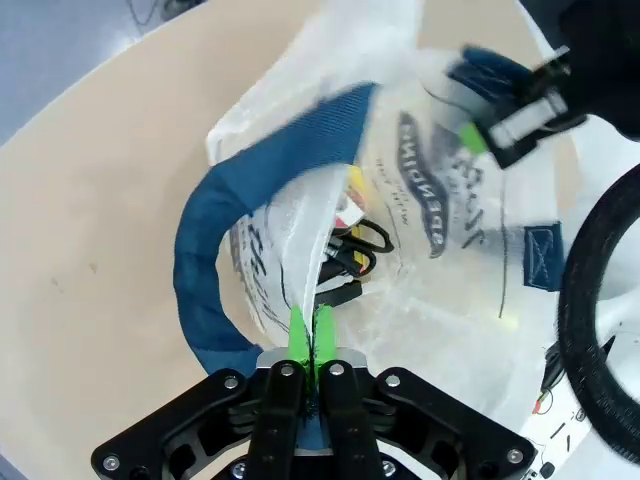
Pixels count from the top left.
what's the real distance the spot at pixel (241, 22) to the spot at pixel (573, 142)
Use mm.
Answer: 725 mm.
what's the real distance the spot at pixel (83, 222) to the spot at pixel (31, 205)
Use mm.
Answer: 74 mm.
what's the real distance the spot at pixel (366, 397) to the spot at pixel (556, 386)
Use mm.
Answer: 1126 mm.
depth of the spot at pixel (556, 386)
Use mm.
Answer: 913 mm.
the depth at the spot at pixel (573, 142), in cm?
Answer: 65.7 cm.
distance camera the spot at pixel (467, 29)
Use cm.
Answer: 50.0 cm.
